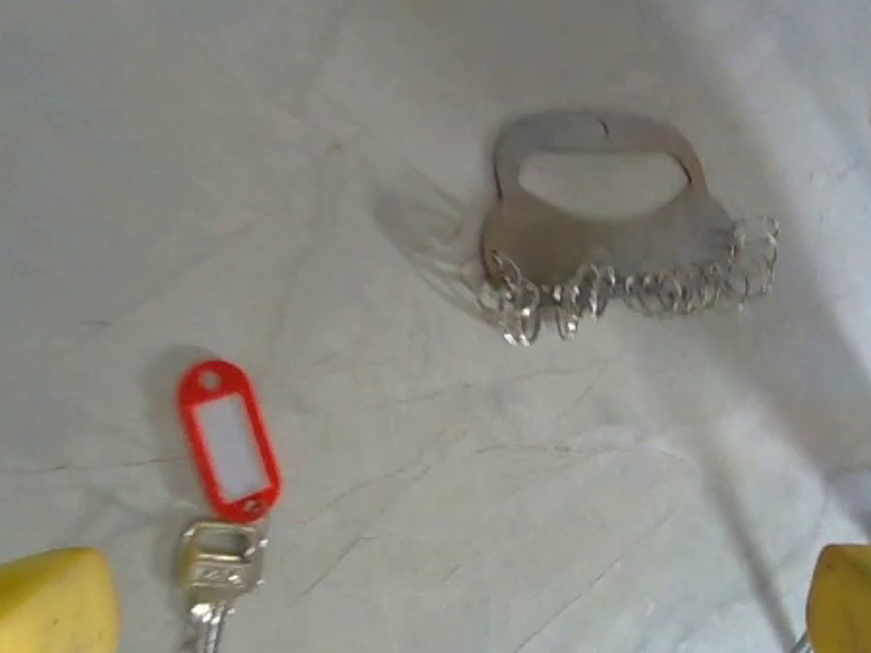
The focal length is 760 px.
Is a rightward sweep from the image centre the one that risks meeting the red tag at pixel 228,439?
No.
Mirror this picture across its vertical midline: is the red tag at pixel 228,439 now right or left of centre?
Right.
